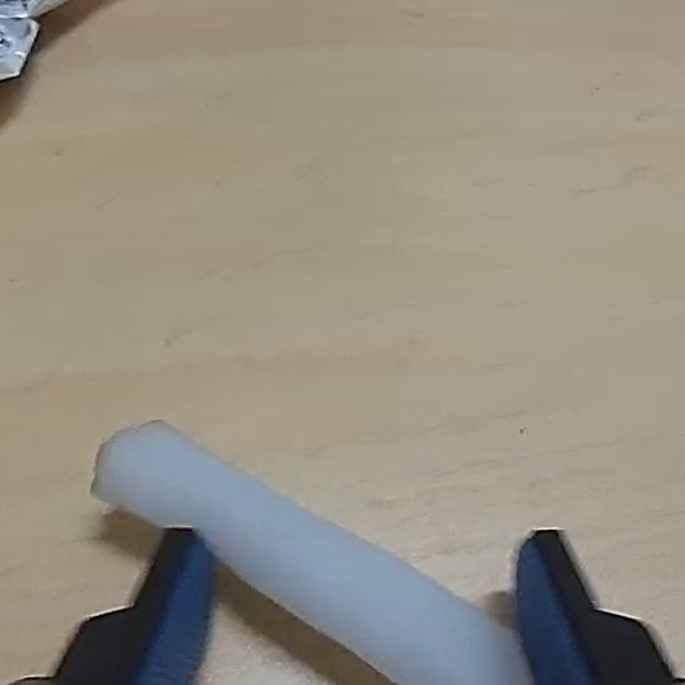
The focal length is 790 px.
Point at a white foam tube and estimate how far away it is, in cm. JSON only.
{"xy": [436, 647], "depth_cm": 10.9}
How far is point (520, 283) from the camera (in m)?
0.185
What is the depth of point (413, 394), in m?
0.160
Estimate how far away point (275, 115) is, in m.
0.220
